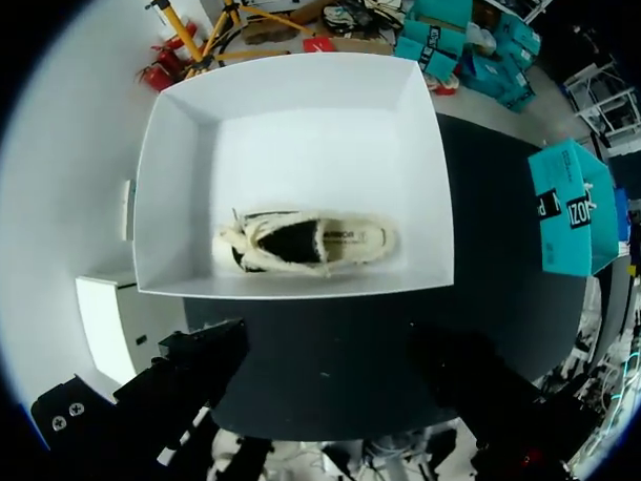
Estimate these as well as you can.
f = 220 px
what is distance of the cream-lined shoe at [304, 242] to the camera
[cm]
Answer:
29.3
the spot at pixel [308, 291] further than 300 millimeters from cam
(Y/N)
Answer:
N
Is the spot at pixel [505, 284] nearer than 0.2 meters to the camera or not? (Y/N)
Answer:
N
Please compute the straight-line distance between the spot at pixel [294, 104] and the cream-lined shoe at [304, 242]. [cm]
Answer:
24.2
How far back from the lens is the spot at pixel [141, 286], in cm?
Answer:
21.5
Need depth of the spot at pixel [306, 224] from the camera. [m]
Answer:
0.284
